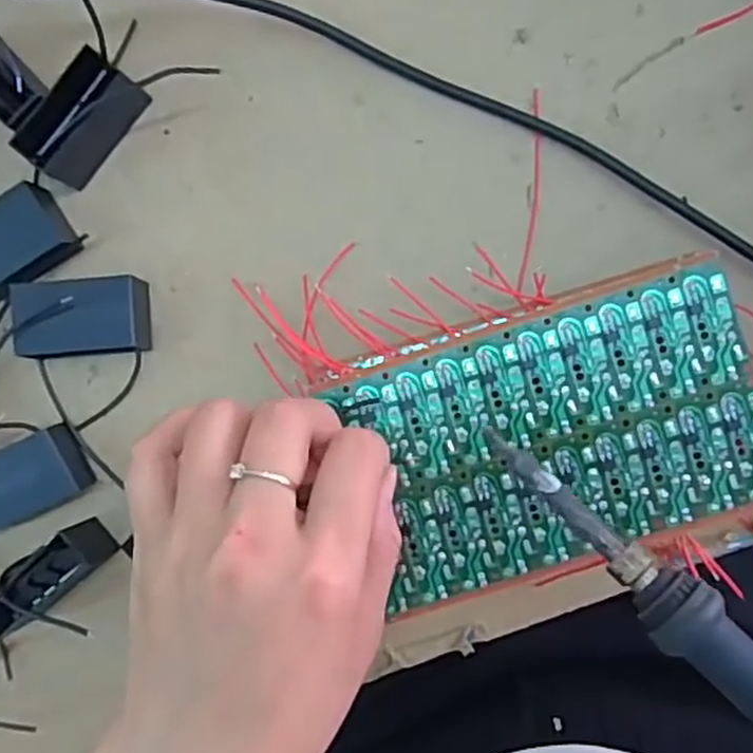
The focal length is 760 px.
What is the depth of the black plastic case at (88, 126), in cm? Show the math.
Edge pixels: (119, 70), (40, 170)
Actual size ≈ 4.9 cm
Size in pixels = sqrt((119 - 40)^2 + (170 - 70)^2) = 127 px
Distance = focal length * actual size / size in pixels = 760 * 4.9 / 127 = 29.3 cm
